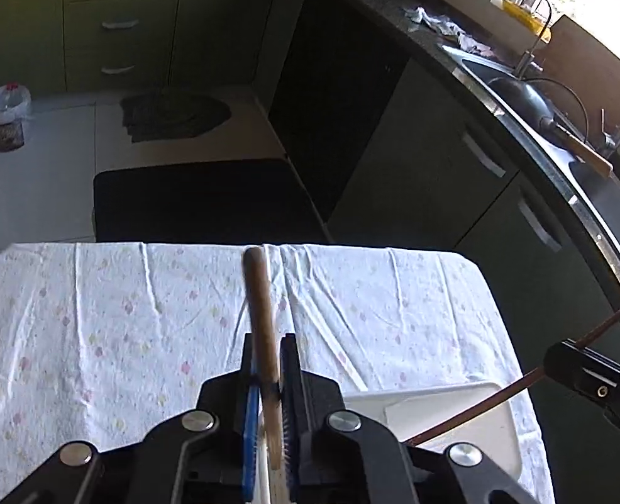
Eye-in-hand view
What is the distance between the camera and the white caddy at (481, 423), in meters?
0.188 m
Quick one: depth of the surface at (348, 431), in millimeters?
76 mm
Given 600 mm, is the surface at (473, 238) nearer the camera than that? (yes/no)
no
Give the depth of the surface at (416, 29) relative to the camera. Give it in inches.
34.8 in
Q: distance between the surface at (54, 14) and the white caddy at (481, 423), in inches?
66.0 in
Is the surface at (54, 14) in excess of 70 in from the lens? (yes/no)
no
